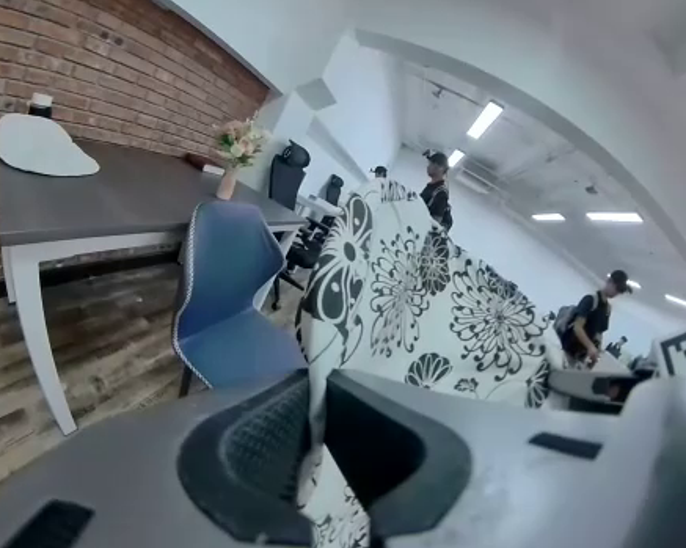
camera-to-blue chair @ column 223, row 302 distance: 0.679 metres
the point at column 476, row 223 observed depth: 4.971 metres
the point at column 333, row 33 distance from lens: 1.142 metres
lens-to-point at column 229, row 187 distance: 0.793 metres
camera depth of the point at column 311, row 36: 1.123 metres
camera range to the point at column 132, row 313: 0.926 metres
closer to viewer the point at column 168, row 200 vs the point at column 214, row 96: the point at column 168, row 200
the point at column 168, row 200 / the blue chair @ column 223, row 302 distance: 0.351 metres
